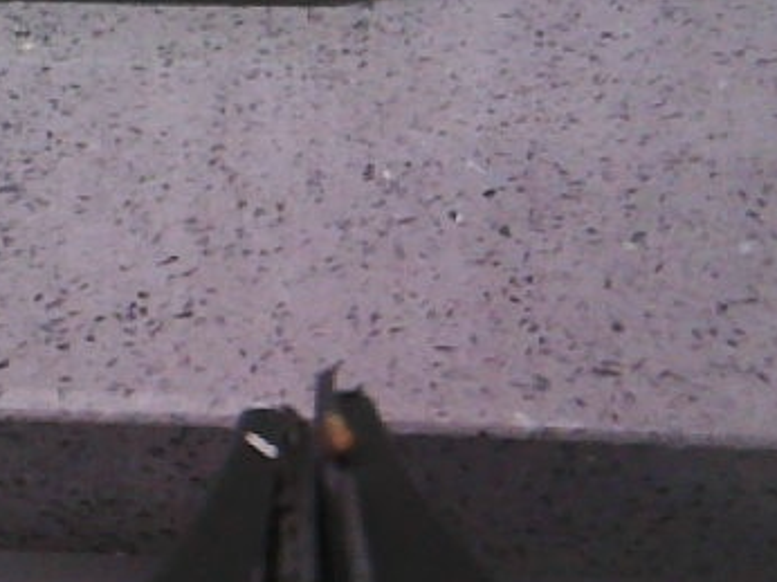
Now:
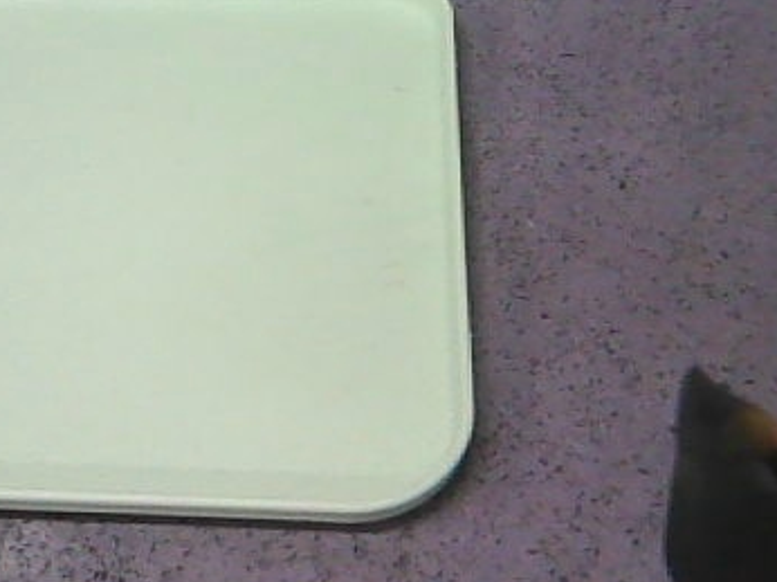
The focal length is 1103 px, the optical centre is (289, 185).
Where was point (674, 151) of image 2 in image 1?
out of view
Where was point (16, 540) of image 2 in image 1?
out of view
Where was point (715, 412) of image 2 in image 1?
on the gripper
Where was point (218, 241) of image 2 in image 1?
out of view
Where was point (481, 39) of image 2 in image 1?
out of view
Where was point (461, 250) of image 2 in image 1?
out of view
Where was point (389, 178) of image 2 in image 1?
out of view
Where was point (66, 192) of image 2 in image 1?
out of view
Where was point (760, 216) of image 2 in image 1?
out of view
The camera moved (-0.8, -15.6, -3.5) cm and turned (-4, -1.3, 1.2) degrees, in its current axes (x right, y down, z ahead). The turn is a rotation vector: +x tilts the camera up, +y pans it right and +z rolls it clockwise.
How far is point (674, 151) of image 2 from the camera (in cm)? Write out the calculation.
In image 1: out of view, so can't triangulate
Depth by eye ≈ 40.7 cm
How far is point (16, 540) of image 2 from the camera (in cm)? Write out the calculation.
In image 1: out of view, so can't triangulate
Depth by eye ≈ 30.4 cm
